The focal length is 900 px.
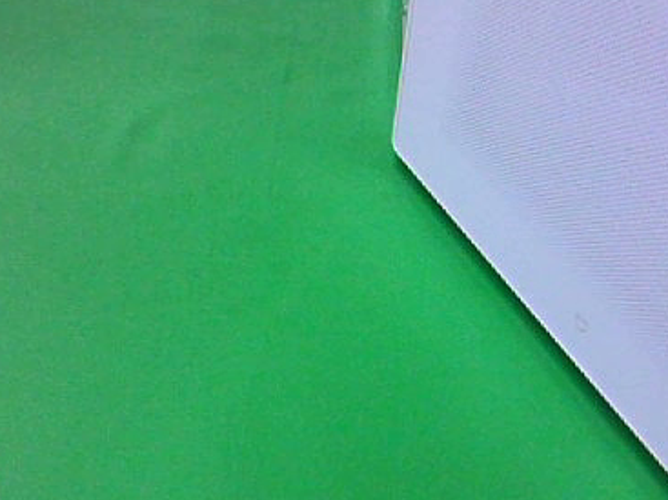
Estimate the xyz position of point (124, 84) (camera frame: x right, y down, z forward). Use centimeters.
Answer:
(-13.0, -10.3, 56.7)

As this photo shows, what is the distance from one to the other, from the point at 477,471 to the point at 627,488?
0.209ft

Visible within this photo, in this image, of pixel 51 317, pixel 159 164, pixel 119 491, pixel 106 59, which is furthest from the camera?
pixel 106 59

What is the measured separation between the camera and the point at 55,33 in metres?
0.602

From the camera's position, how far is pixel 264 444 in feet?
1.299

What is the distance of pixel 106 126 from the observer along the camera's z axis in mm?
539

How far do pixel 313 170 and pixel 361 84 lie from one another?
8.3 cm

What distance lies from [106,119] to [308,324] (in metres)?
0.198

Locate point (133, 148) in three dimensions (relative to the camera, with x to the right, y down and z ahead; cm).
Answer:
(-11.6, -5.9, 52.7)

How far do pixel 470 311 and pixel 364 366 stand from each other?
0.207ft

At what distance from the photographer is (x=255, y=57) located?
0.586 m

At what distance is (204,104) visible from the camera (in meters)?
0.554

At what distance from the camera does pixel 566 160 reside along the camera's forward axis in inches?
14.50

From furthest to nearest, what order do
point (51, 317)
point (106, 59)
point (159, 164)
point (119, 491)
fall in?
point (106, 59), point (159, 164), point (51, 317), point (119, 491)

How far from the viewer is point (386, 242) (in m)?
0.477

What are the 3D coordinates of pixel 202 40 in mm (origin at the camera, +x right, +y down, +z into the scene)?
(-86, -138, 598)

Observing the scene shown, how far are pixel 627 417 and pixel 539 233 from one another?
0.089m

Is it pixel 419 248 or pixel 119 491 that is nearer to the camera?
pixel 119 491

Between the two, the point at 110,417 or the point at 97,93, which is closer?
the point at 110,417

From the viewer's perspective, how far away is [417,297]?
452 mm

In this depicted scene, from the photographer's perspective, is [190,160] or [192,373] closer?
[192,373]

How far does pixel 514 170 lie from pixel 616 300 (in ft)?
0.253

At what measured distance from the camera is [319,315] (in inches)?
17.49
